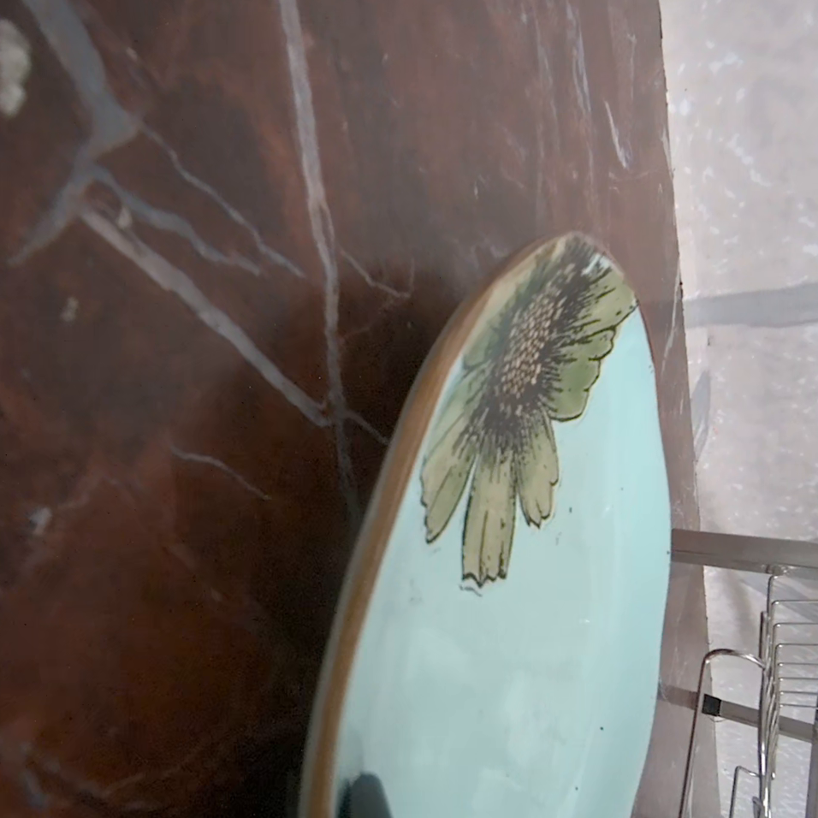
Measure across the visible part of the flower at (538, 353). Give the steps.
Actual size ≈ 6.5 cm
Opposite edges: (463, 538), (586, 238)
Apparent size = √((586 − 463)² + (538 − 238)²) = 324 px
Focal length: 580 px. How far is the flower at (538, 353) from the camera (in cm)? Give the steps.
Distance from the camera = focal length × actual size ÷ apparent size = 580 × 6.5 ÷ 324 = 11.6 cm
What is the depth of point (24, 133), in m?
0.063
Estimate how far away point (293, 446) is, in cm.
9.7
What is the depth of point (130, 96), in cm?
7.2
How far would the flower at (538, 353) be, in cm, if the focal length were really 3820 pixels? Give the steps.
Distance from the camera = focal length × actual size ÷ apparent size = 3820 × 6.5 ÷ 324 = 76.6 cm
